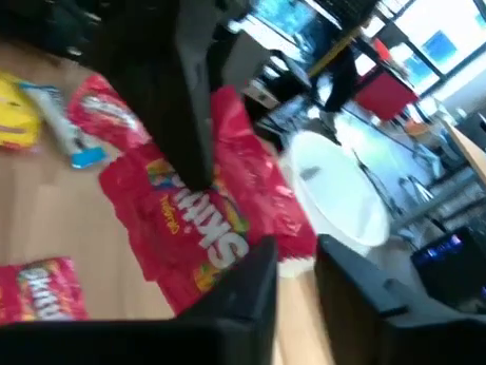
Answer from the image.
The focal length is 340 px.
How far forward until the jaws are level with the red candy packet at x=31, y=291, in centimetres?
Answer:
8.7 cm
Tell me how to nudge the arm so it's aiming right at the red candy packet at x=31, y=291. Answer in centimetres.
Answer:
16.5 cm left; 8.3 cm down
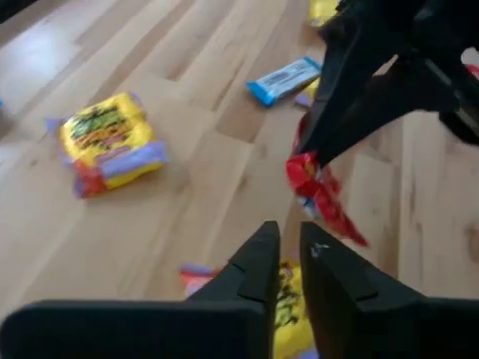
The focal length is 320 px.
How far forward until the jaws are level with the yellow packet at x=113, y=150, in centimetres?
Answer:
12.5 cm
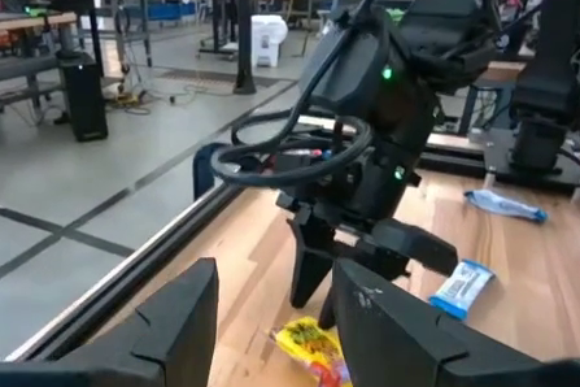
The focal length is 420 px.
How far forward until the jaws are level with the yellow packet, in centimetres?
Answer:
16.3 cm
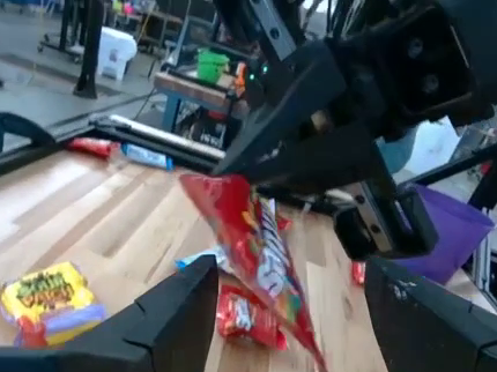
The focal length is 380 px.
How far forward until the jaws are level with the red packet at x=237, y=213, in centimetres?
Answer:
2.9 cm
